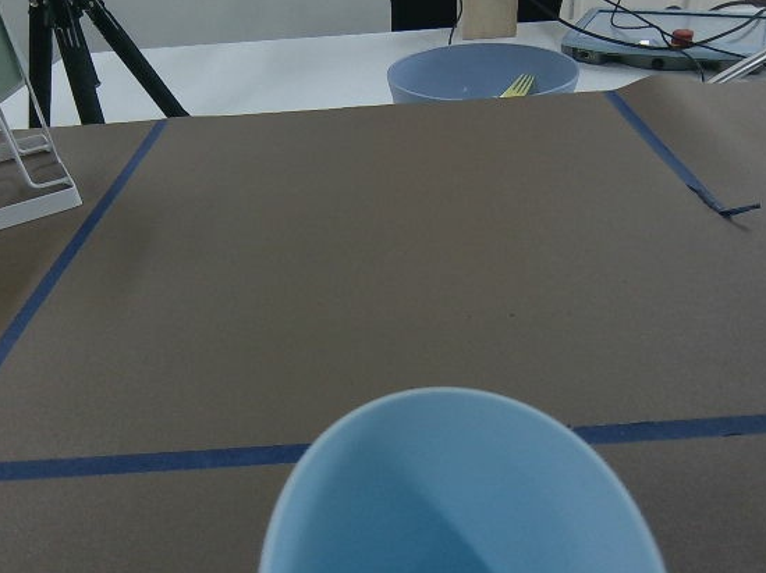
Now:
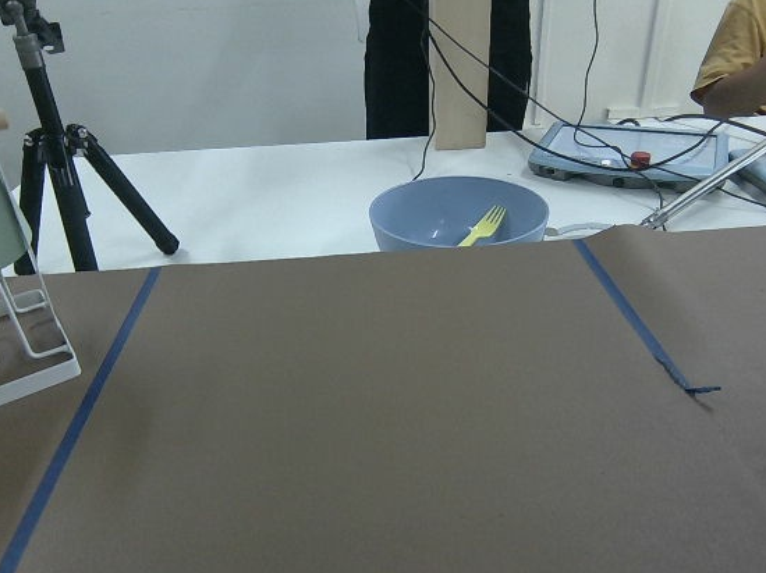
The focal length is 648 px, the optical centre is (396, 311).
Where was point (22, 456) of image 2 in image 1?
[19, 268]
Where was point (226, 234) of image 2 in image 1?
[242, 115]
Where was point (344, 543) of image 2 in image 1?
[344, 337]
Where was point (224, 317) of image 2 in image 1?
[231, 157]
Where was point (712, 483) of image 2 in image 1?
[744, 289]
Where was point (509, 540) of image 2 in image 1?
[519, 335]
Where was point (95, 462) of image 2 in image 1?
[92, 273]
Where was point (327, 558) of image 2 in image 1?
[326, 349]
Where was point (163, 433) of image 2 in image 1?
[163, 249]
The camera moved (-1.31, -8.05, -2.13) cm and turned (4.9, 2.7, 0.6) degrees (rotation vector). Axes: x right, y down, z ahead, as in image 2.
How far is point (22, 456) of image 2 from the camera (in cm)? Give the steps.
Same point in image 1: (19, 268)
Lens distortion: small
Corrected for the turn = (19, 268) rotated by (-4.9, -2.7, -0.6) degrees = (-22, 327)
Parallax in y = 327 - 456 = -129 px
Pixels from centre = 327 - 311 = 16 px
Depth = (focal length * move down - pixels from centre * move ahead) / parallax = (648 * (-8.05) - 16 * (-2.13)) / (-129) = (-5216.4 - (-34.08)) / (-129) = -5182.32 / (-129) = 40.2 cm
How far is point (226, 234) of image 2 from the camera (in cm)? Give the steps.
Same point in image 1: (242, 115)
Lens distortion: small
Corrected for the turn = (242, 115) rotated by (-4.9, -2.7, -0.6) degrees = (211, 174)
Parallax in y = 174 - 234 = -60 px
Pixels from centre = 174 - 311 = -137 px
Depth = (focal length * move down - pixels from centre * move ahead) / parallax = (648 * (-8.05) - (-137) * (-2.13)) / (-60) = (-5216.4 - 291.81) / (-60) = -5508.21 / (-60) = 91.8 cm
